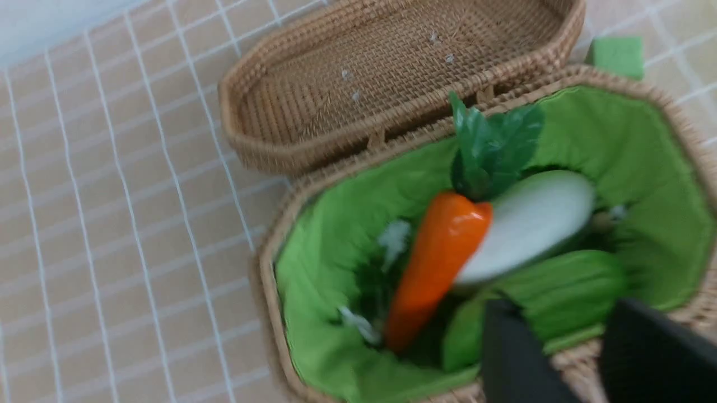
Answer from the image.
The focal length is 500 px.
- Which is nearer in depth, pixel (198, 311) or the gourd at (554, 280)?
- the gourd at (554, 280)
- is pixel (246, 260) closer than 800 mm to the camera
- yes
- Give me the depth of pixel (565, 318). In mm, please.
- 294 mm
